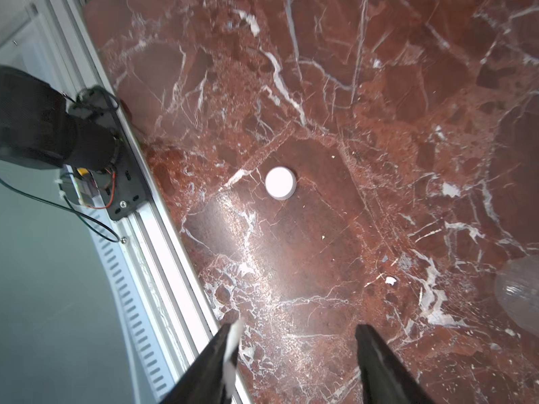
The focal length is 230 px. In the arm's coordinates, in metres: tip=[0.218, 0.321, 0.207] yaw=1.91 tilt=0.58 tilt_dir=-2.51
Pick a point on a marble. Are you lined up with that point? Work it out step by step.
Marble: pixel (440, 116)
Going straight down, the gripper lands at: (325, 261)
Error right in the image ≈ 0.140 m
Error up in the image ≈ 0.165 m
Image right, in the arm's axes = (cos(yaw), sin(yaw)) = (cos(1.91), sin(1.91)) = (-0.333, 0.943)
Image up, in the arm's axes = (-sin(yaw), cos(yaw)) = (-0.943, -0.333)
Move = error right · image right + error up · image up = 0.140 · (-0.333, 0.943) + 0.165 · (-0.943, -0.333) = (-0.202, 0.077) m
New position = tip + move = (0.218, 0.321) + (-0.202, 0.077) = (0.016, 0.398) m
Length of the move = √((-0.202)² + 0.077²) = 0.216 m
Lined up (within 0.02 m)? 0.216 ≥ 0.02, so no
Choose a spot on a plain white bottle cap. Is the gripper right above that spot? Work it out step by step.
Plain white bottle cap: pixel (281, 178)
Going straight down, the gripper lands at: (325, 261)
Error right in the image ≈ -0.055 m
Error up in the image ≈ 0.099 m
Image right, in the arm's axes = (cos(yaw), sin(yaw)) = (cos(1.91), sin(1.91)) = (-0.333, 0.943)
Image up, in the arm's axes = (-sin(yaw), cos(yaw)) = (-0.943, -0.333)
Move = error right · image right + error up · image up = -0.055 · (-0.333, 0.943) + 0.099 · (-0.943, -0.333) = (-0.075, -0.085) m
New position = tip + move = (0.218, 0.321) + (-0.075, -0.085) = (0.143, 0.236) m
Length of the move = √((-0.075)² + (-0.085)²) = 0.113 m
Lined up (within 0.02 m)? 0.113 ≥ 0.02, so no
